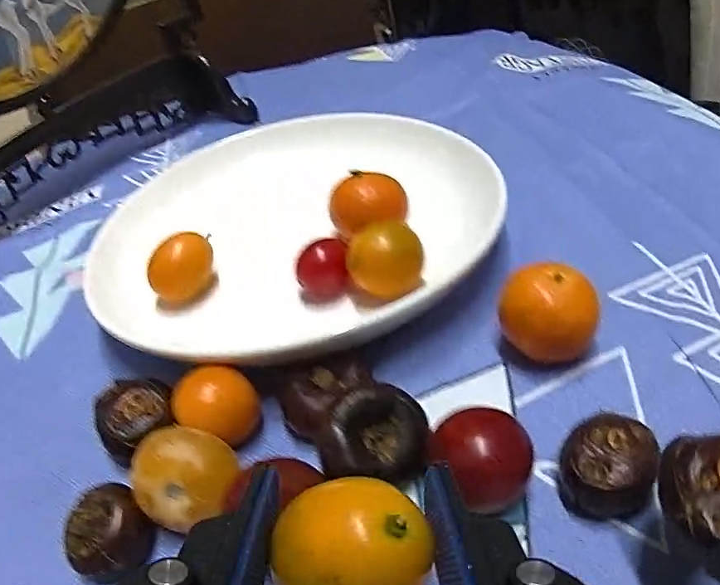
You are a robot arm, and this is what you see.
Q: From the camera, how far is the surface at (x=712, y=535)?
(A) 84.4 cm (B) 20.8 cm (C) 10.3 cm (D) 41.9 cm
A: (C)
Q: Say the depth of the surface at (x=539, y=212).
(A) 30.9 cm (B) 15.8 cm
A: (A)
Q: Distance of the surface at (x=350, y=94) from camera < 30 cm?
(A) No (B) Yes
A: (A)
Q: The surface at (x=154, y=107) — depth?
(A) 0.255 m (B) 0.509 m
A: (B)
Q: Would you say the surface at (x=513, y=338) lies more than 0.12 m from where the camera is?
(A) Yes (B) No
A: (A)
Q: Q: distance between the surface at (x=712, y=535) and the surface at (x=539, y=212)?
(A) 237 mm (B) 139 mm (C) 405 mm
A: (A)
